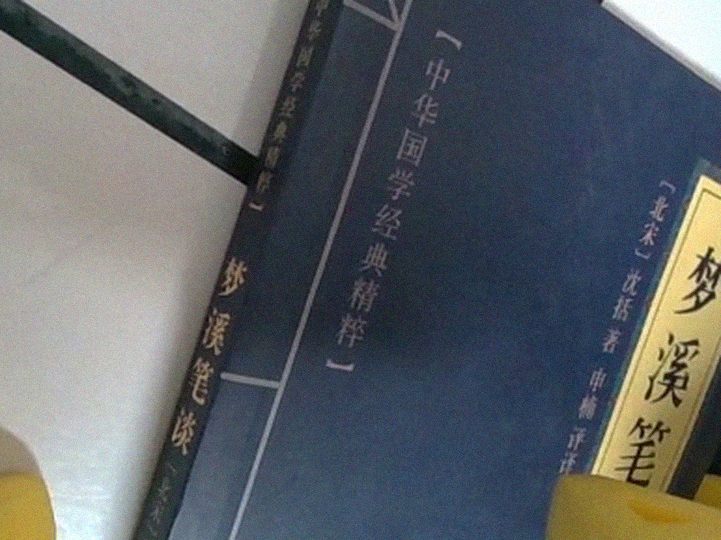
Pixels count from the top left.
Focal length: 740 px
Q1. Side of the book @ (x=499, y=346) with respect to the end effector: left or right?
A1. Right

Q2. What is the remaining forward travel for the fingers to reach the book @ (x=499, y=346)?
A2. Approximately 0.030 m

